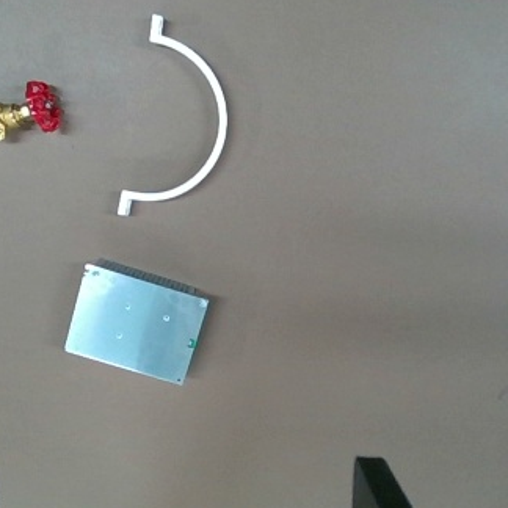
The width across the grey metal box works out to 0.130 m.
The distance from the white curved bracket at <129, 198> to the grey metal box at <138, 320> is 0.125 m.
